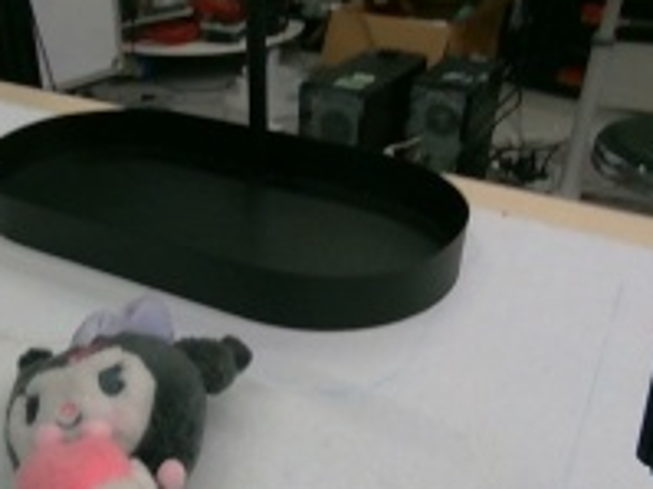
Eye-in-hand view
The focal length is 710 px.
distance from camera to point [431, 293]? 34.1 cm
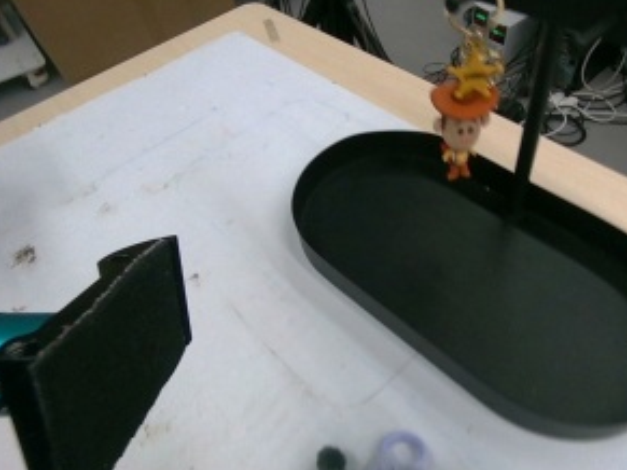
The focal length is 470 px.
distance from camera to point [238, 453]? 28.5 cm
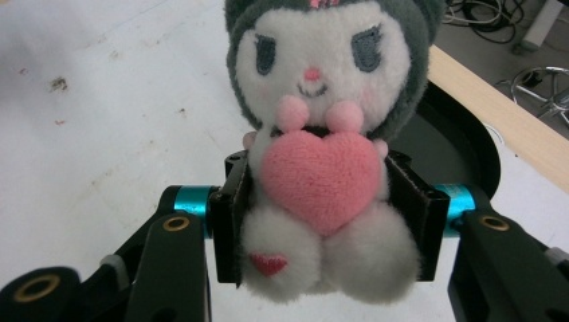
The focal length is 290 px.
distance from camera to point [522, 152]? 34.8 cm
